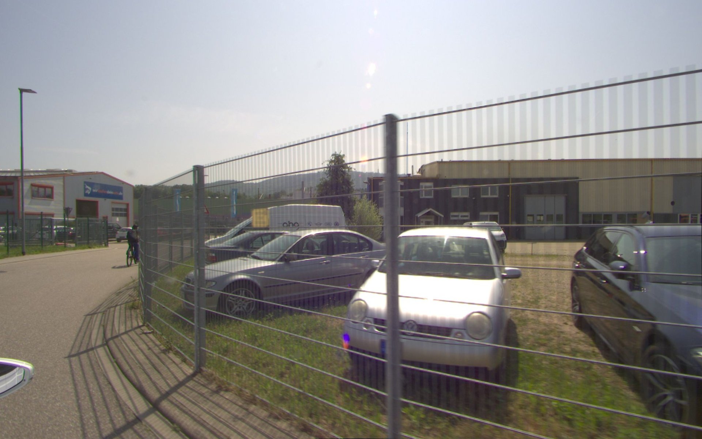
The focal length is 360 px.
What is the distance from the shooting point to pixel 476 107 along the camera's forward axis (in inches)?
75.0

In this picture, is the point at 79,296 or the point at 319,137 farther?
the point at 79,296

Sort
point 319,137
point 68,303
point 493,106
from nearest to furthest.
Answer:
point 493,106 < point 319,137 < point 68,303

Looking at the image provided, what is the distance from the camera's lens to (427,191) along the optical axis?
204 centimetres

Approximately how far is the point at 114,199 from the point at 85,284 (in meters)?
54.9

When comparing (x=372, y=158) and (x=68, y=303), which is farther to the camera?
(x=68, y=303)

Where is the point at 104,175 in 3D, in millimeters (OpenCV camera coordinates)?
(-36832, -7310, 53613)

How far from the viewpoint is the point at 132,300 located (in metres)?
6.84

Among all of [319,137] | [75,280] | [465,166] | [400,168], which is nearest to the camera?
[400,168]

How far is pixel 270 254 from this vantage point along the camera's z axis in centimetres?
291

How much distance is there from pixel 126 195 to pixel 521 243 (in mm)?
58616

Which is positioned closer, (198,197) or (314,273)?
(198,197)

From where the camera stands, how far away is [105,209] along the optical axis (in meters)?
53.7

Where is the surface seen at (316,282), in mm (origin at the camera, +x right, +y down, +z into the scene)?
(-625, 970, 6475)

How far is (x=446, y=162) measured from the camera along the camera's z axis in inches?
1532

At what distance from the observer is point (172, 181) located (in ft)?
14.5

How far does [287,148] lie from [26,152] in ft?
70.3

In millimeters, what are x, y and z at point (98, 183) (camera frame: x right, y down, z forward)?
(-36893, -6020, 52258)

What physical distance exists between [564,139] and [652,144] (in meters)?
0.33

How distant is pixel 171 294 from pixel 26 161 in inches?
613

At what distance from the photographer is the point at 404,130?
6.82 ft

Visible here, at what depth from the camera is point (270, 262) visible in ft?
19.9

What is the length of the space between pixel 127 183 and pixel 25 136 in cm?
4644
